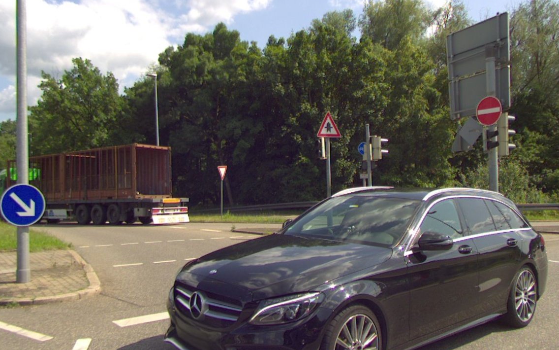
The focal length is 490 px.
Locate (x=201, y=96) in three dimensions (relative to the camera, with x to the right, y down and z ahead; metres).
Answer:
(-5.05, -4.82, 31.15)

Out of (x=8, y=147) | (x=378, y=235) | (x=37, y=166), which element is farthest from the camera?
(x=8, y=147)

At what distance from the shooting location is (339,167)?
30.0m

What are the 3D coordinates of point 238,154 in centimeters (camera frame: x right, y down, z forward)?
(-261, -126, 3100)

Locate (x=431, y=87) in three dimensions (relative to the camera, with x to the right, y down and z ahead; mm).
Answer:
(9276, -5175, 30836)

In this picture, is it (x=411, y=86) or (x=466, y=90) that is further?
(x=411, y=86)

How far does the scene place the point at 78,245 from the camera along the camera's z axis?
1261 centimetres

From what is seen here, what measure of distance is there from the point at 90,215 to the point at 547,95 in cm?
3747

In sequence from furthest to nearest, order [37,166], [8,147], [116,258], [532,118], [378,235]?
1. [8,147]
2. [532,118]
3. [37,166]
4. [116,258]
5. [378,235]

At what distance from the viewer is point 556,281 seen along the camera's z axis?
763cm

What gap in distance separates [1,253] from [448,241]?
10673 millimetres

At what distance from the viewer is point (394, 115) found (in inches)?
1272

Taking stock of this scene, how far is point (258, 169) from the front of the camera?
33570mm

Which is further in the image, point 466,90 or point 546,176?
point 546,176

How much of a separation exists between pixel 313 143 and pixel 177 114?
41.4 feet

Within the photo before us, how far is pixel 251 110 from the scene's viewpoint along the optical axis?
102 feet

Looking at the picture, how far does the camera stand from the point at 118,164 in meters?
27.2

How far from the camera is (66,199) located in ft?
85.3

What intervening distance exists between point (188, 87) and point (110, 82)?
5.44 metres

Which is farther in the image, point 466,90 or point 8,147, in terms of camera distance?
point 8,147

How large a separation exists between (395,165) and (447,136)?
7730 millimetres

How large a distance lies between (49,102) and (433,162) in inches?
1004

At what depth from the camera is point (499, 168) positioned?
32.9 meters
